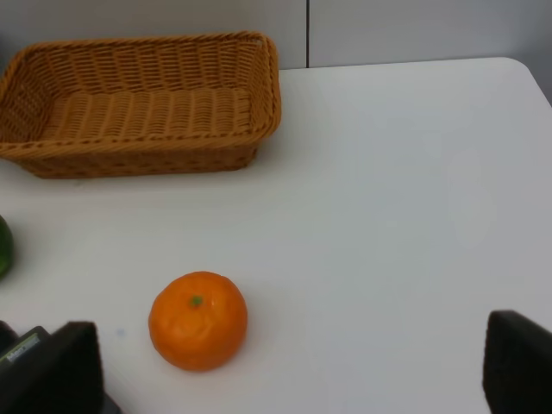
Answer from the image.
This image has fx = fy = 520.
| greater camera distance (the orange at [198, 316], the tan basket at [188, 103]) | tan basket |
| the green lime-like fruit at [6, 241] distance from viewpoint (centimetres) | 46 |
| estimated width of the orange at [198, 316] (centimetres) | 7 |
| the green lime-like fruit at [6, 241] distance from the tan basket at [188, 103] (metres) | 0.26 |
